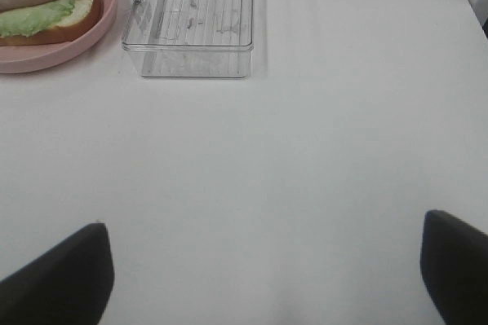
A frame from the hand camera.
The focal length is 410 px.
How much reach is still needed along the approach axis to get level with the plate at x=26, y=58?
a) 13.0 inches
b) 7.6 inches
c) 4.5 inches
a
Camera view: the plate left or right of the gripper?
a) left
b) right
a
